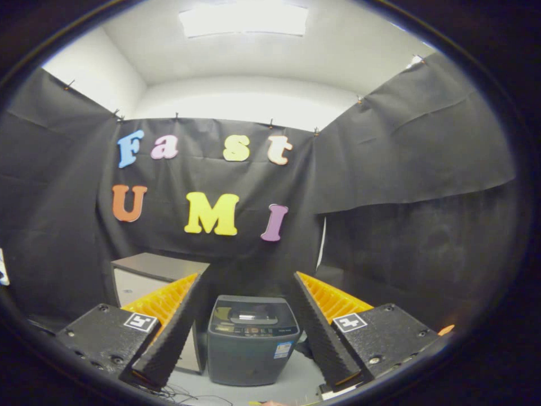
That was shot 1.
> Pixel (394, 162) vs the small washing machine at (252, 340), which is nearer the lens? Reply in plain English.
Of the small washing machine at (252, 340) and pixel (394, 162), the one nearer the lens is the small washing machine at (252, 340).
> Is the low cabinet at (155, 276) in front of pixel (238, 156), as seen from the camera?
yes
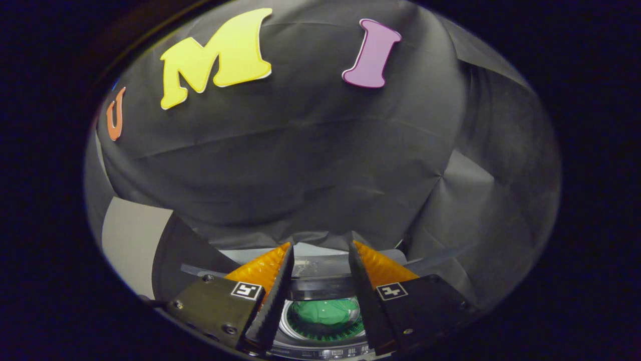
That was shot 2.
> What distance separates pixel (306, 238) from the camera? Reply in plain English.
The estimated depth of pixel (306, 238) from the camera is 1.020 m.
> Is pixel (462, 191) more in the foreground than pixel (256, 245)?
yes
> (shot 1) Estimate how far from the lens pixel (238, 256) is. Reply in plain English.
The scene depth at pixel (238, 256) is 1.152 m.
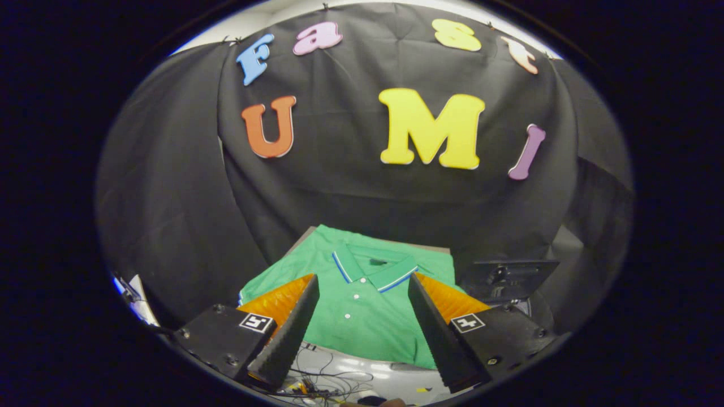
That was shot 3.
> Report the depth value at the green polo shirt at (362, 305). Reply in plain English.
In camera coordinates, the green polo shirt at (362, 305) has a depth of 0.249 m.
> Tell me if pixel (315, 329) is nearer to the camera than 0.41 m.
yes
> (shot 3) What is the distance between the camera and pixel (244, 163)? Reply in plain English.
The depth of pixel (244, 163) is 0.707 m.
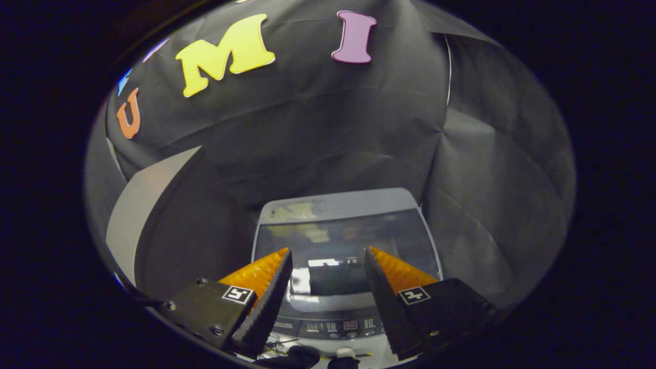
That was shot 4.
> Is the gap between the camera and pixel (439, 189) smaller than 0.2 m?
no
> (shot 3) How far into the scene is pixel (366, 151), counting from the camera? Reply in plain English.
Looking through the camera, pixel (366, 151) is about 0.619 m away.
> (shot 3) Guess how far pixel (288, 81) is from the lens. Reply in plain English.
From where the picture was taken, pixel (288, 81) is about 0.488 m away.
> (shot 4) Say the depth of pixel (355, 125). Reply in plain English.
Looking through the camera, pixel (355, 125) is about 0.609 m away.
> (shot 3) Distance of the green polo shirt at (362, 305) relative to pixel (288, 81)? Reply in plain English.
The distance of pixel (288, 81) from the green polo shirt at (362, 305) is about 0.834 m.
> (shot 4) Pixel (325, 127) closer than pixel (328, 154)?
yes
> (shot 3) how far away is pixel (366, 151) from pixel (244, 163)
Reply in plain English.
The estimated distance from pixel (366, 151) to pixel (244, 163) is 0.592 m.
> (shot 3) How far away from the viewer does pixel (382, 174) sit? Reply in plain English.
The estimated depth of pixel (382, 174) from the camera is 0.658 m.
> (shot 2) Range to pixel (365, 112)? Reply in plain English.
Pixel (365, 112) lies at roughly 0.423 m from the camera.
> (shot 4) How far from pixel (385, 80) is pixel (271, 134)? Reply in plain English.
Pixel (271, 134) and pixel (385, 80) are 0.477 m apart.
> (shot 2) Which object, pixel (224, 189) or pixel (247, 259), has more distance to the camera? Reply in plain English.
Between pixel (224, 189) and pixel (247, 259), the object deeper in the scene is pixel (247, 259).
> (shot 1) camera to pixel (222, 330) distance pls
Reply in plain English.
The depth of pixel (222, 330) is 0.533 m.
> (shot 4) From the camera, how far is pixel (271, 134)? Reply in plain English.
From the lens, pixel (271, 134) is about 0.573 m away.
